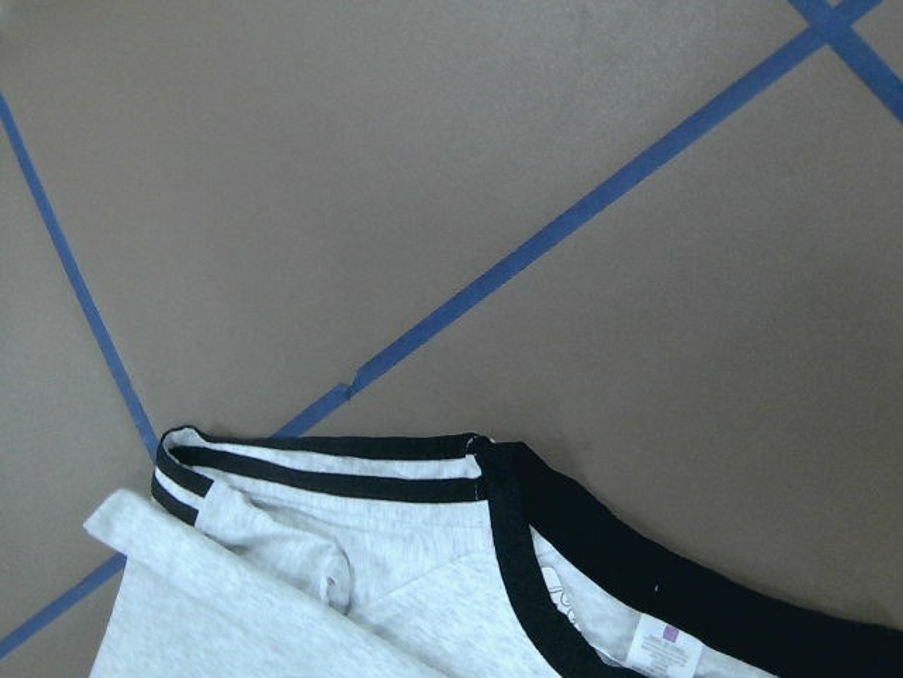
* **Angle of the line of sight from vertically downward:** 23°
